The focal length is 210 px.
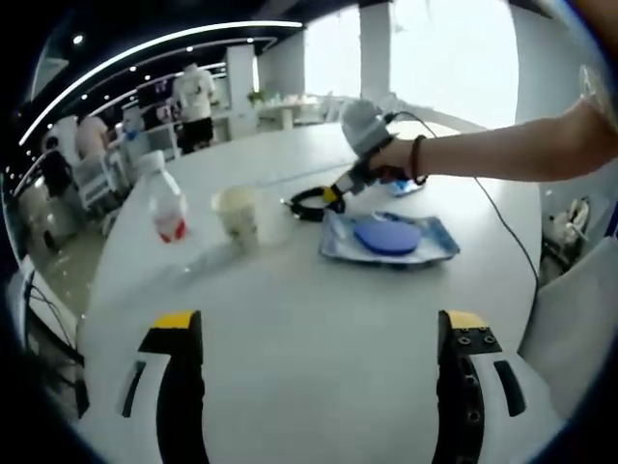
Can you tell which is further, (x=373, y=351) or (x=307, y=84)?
(x=307, y=84)

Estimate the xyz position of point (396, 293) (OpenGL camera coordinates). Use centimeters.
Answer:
(9.7, -8.2, -23.1)

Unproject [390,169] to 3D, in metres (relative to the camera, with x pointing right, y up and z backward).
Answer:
(0.111, 0.086, -0.289)

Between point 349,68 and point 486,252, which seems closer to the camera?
point 486,252

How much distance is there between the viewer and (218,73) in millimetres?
4102

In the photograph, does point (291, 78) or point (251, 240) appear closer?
point (251, 240)

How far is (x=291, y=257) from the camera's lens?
11.23 inches

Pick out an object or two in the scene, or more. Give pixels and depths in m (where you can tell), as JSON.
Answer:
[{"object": "plastic wrapper", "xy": [437, 242], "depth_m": 0.285}, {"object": "paper cup", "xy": [238, 215], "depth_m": 0.252}, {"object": "cable", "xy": [308, 202]}, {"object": "clear bottle", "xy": [166, 198]}]

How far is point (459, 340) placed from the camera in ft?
0.207

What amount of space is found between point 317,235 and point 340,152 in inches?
17.21

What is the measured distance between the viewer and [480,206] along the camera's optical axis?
39.5 cm

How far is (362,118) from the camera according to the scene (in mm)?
264

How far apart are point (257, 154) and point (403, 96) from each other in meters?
2.459

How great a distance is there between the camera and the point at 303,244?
0.308 metres

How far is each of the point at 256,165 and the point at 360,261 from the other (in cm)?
45.5

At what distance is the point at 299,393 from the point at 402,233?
262 millimetres

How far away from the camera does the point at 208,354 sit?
16.5 centimetres

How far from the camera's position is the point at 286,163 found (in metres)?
0.578
